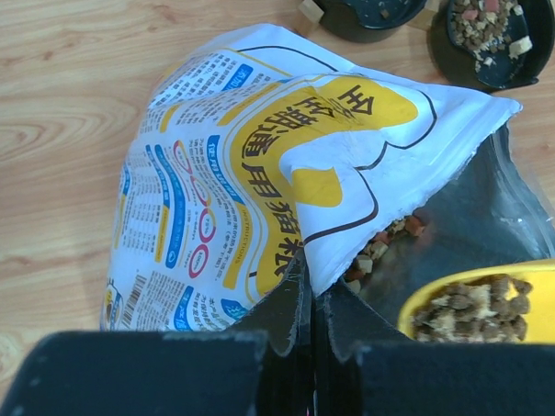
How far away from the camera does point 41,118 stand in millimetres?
388

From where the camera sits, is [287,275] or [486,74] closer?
[287,275]

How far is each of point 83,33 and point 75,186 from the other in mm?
144

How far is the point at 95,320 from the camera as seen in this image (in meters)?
0.400

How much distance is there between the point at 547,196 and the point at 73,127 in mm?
526

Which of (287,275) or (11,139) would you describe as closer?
(287,275)

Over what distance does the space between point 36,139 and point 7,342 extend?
19.2 centimetres

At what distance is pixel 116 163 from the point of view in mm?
397

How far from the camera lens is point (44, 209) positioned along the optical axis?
1.284ft

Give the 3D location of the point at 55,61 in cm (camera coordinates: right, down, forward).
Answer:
(-20.4, -13.5, 38.8)

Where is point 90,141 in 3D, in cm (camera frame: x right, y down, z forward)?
(-17.5, -6.3, 39.4)

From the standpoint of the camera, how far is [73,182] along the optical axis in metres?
0.393

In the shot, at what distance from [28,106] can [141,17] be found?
0.132m

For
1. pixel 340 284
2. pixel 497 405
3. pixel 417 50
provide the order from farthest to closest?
pixel 417 50 → pixel 340 284 → pixel 497 405

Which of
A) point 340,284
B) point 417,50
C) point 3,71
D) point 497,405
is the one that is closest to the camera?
point 497,405

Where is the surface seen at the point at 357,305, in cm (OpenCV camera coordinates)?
(2.0, 2.3, 9.4)

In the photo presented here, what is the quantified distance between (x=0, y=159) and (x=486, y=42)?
494 mm

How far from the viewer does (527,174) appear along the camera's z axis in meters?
0.447

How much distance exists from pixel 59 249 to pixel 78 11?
0.223m

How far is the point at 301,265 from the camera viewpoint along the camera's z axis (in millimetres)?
129

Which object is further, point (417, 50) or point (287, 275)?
point (417, 50)

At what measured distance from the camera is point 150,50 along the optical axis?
0.396 m

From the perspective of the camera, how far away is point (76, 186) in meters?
0.394
